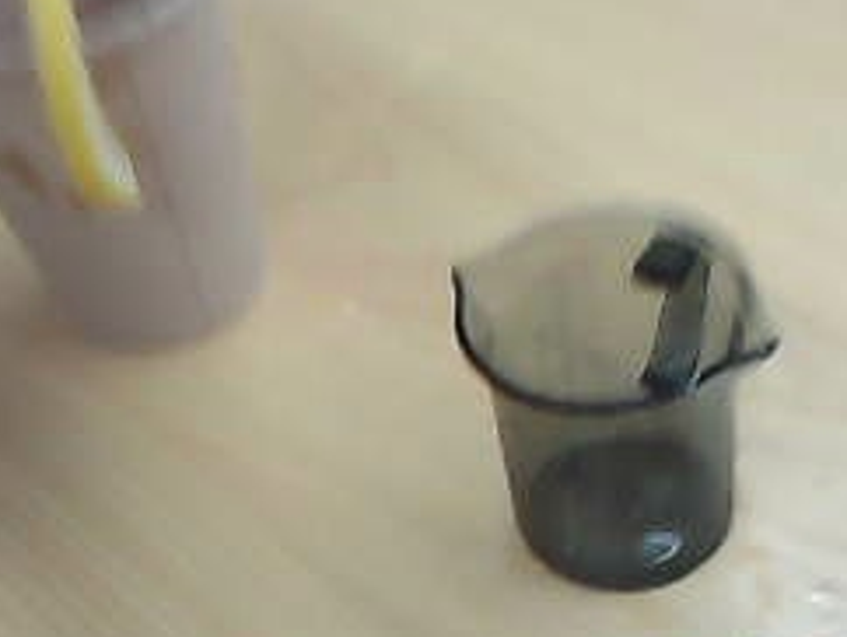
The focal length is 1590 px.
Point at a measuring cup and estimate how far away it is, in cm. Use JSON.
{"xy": [607, 323], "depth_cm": 31.7}
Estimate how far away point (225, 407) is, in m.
0.38
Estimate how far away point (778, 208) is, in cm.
40.7
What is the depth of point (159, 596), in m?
0.34
